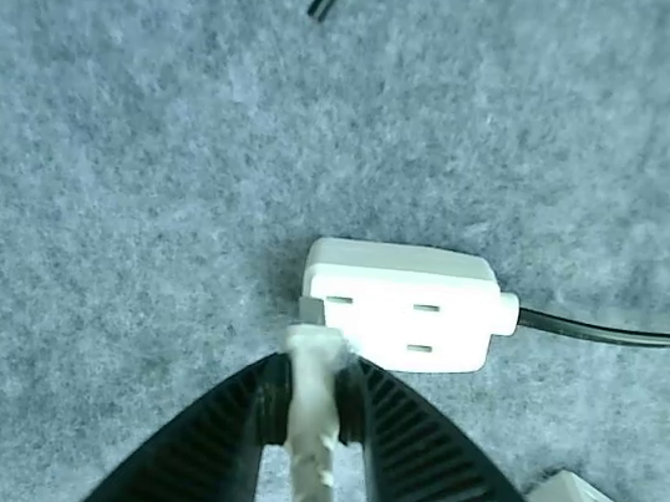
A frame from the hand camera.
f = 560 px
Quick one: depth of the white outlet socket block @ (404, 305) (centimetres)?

It's 14.0 centimetres away.

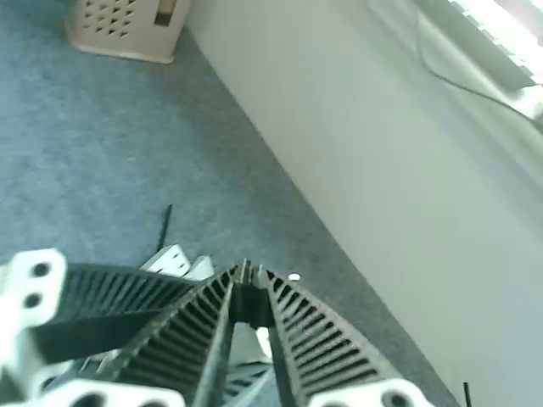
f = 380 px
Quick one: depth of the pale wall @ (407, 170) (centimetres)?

It's 42.4 centimetres away.

